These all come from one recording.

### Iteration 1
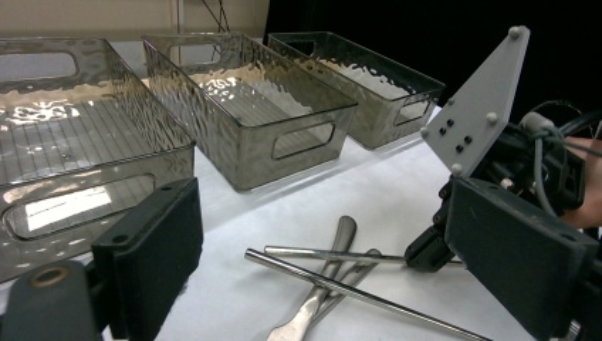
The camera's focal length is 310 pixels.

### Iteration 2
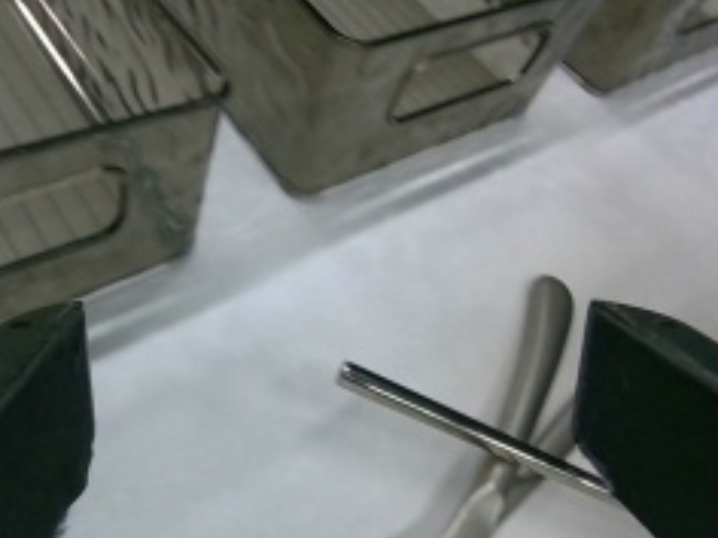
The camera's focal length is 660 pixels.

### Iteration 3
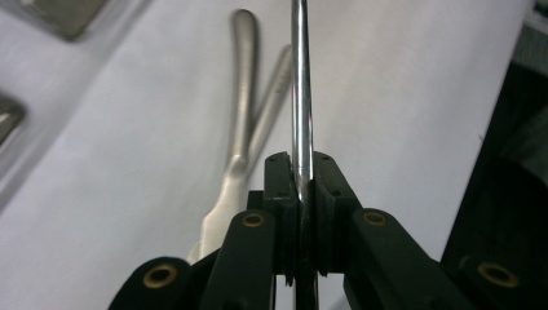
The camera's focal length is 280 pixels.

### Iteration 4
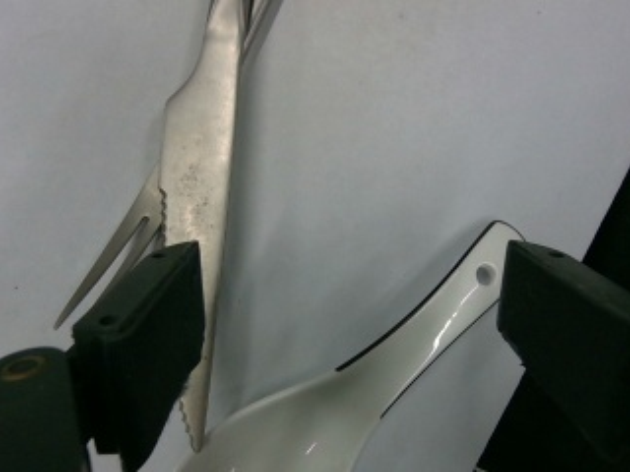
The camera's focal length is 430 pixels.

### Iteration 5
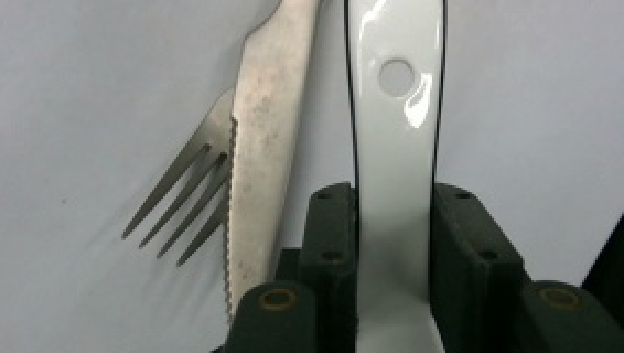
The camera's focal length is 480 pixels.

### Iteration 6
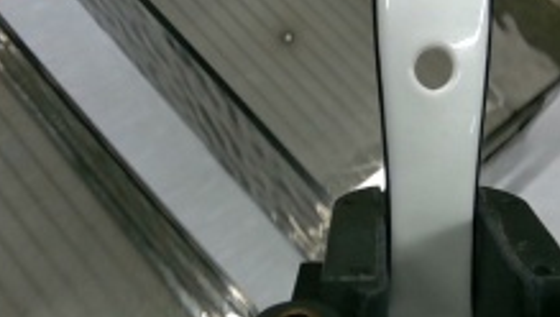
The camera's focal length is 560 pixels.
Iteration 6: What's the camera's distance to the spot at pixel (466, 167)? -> 86 mm from the camera.
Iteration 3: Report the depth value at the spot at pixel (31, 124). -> Depth: 167 mm.
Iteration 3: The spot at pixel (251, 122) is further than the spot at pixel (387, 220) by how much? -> 106 mm, approximately.
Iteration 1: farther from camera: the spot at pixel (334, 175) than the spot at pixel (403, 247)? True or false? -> true
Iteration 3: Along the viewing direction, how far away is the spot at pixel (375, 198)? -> 172 mm, roughly.
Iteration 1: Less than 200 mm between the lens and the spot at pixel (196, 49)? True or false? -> false
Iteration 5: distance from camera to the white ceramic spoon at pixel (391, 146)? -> It's about 89 mm away.
